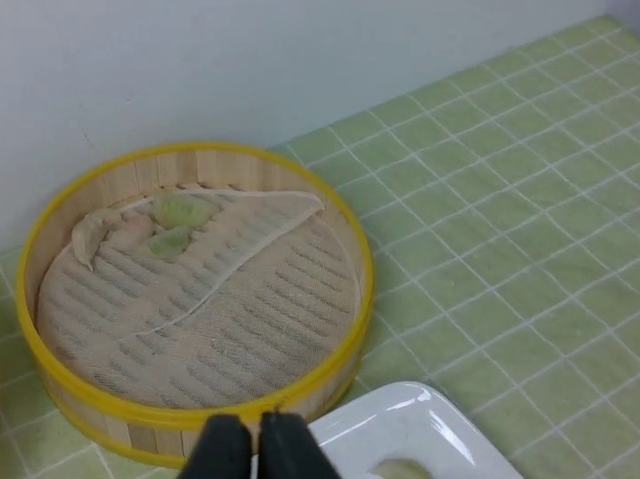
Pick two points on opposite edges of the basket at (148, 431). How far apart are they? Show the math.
True span ≈ 25.1 cm
Opposite edges: (34, 354), (363, 234)
Span in the image = sqrt((363 - 34)^2 + (354 - 234)^2) = 350 px
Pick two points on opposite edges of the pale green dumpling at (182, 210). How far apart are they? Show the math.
True span ≈ 5.2 cm
Opposite edges: (153, 210), (216, 212)
Span in the image = sqrt((216 - 153)^2 + (212 - 210)^2) = 63 px
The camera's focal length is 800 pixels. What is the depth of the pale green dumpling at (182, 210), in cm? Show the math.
Distance = focal length * true span / span in the image = 800 * 5.2 / 63 = 66.0 cm
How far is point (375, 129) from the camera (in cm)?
77.6
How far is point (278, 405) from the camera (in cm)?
51.4
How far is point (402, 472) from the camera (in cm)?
54.2
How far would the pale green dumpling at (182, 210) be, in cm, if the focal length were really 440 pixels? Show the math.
Distance = focal length * true span / span in the image = 440 * 5.2 / 63 = 36.3 cm
